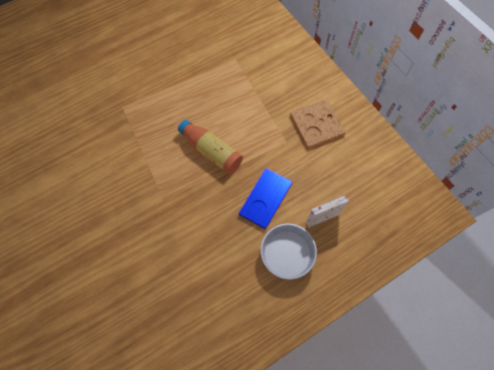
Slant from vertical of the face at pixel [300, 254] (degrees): 90
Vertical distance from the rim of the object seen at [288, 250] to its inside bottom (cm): 2.9
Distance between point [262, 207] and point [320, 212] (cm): 12.5
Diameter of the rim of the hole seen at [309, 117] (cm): 1.9
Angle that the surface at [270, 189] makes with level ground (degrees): 0
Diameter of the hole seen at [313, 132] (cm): 3.2
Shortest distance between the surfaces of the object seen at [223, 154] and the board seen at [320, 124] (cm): 13.1
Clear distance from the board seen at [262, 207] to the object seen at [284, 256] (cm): 1.5
